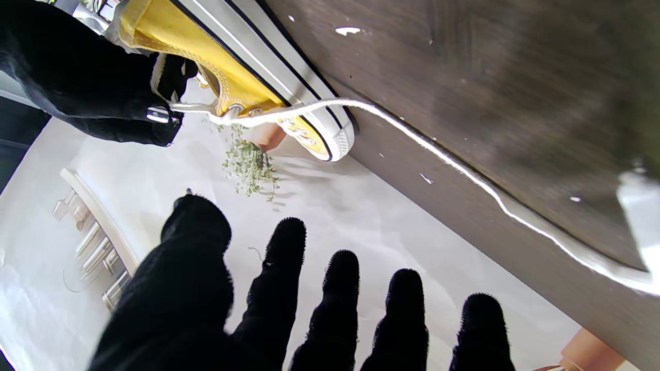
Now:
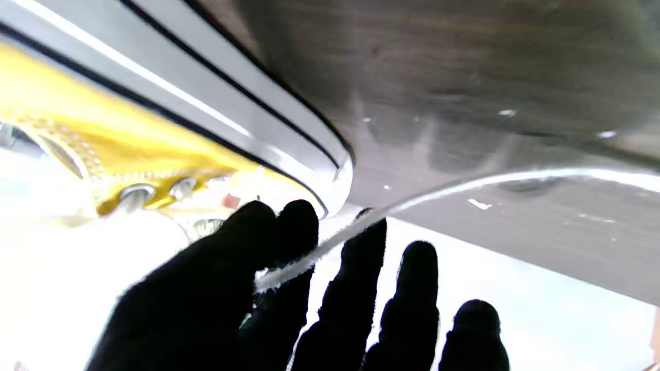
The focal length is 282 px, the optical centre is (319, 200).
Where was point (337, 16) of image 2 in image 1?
[329, 49]
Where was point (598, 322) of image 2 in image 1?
[517, 313]
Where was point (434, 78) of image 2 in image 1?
[364, 82]
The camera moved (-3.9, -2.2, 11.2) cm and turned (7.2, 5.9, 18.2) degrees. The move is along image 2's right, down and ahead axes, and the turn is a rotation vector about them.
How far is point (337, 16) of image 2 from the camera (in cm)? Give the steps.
Same point in image 1: (329, 49)
Lens distortion: small
With the camera's turn undone = (329, 49) rotated by (-7.2, -5.9, -18.2) degrees = (261, 99)
Parallax in y = 99 − 16 = 83 px
Pixels from centre = 99 − 200 = -101 px
Depth = (focal length × move down − pixels from centre × move ahead) ÷ parallax = (282 × (-2.2) − (-101) × 11.2) ÷ 83 = (-620.4 − (-1131.2)) ÷ 83 = 510.8 ÷ 83 = 6.2 cm
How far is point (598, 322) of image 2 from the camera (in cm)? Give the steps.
Same point in image 1: (517, 313)
Lens distortion: small
With the camera's turn undone = (517, 313) rotated by (-7.2, -5.9, -18.2) degrees = (513, 283)
Parallax in x = 513 − 598 = -85 px
Pixels from centre = 513 − 319 = 194 px
Depth = (focal length × move right − pixels from centre × move ahead) ÷ parallax = (282 × (-3.9) − 194 × 11.2) ÷ (-85) = (-1099.8 − 2172.8) ÷ (-85) = -3272.6 ÷ (-85) = 38.5 cm
